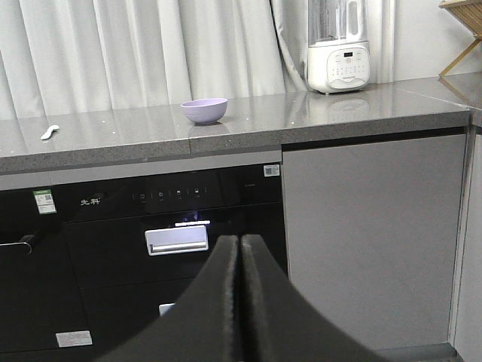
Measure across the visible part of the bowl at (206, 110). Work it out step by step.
Actual span ≈ 11.2 cm
Opposite edges: (184, 113), (225, 109)
Span in pixels = √((225 − 184)² + (113 − 109)²) = 41 px
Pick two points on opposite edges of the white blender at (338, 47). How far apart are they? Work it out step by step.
Actual span ≈ 20.1 cm
Opposite edges: (309, 47), (368, 47)
Span in pixels = 368 − 309 = 59 px
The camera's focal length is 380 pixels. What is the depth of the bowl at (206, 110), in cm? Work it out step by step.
Depth = focal length × actual span / span in pixels = 380 × 11.2 / 41 = 103.8 cm
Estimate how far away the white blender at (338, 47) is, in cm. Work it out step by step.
Depth = focal length × actual span / span in pixels = 380 × 20.1 / 59 = 129.5 cm
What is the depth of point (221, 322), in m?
0.071
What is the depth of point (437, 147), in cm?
94.5
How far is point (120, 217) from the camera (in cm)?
99.9
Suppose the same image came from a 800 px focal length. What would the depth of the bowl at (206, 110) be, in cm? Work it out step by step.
Depth = focal length × actual span / span in pixels = 800 × 11.2 / 41 = 218.5 cm
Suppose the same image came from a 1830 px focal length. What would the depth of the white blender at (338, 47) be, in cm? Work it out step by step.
Depth = focal length × actual span / span in pixels = 1830 × 20.1 / 59 = 623.4 cm
